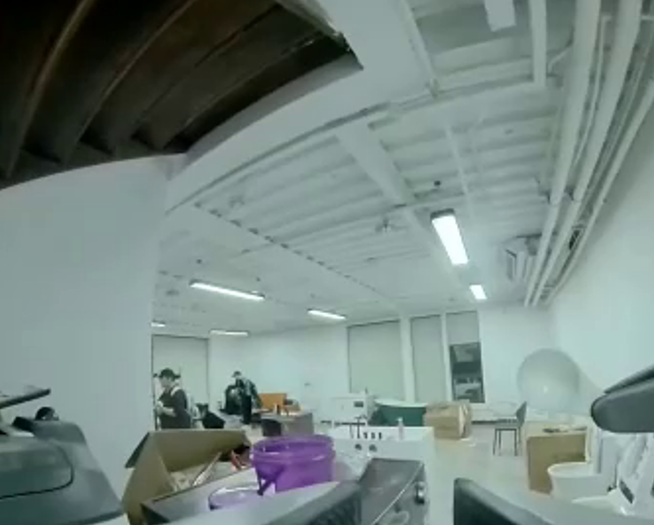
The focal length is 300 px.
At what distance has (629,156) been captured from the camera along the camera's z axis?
1.368 meters

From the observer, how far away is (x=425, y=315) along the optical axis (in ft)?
16.373

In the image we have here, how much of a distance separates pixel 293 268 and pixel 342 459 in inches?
138.50

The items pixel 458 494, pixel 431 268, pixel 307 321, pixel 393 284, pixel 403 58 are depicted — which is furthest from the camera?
pixel 307 321

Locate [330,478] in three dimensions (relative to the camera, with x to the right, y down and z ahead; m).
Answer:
(-0.012, 0.415, 0.487)

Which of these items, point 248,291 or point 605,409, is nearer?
point 605,409

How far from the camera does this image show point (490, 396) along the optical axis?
4.069 m

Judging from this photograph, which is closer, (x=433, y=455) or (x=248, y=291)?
(x=433, y=455)

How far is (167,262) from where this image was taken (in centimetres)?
407.0

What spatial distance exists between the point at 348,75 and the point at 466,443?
198.95 inches

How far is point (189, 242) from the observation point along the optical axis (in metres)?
3.515

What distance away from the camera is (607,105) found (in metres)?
0.961

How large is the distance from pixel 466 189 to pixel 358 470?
1.988 meters

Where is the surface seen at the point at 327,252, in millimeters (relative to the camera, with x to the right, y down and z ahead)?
(-3, -126, 3866)

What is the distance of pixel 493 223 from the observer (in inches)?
113.37

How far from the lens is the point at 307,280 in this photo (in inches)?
186.41

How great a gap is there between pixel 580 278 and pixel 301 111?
3368 mm

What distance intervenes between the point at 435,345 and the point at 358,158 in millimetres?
3882

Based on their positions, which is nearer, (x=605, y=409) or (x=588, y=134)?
(x=605, y=409)

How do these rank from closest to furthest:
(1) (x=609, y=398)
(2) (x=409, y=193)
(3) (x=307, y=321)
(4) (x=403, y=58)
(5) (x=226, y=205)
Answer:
(1) (x=609, y=398), (4) (x=403, y=58), (2) (x=409, y=193), (5) (x=226, y=205), (3) (x=307, y=321)

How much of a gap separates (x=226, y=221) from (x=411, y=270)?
2594 millimetres

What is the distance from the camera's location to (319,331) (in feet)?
18.091

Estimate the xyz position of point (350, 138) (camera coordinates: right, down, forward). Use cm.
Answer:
(11.7, -73.1, 176.5)
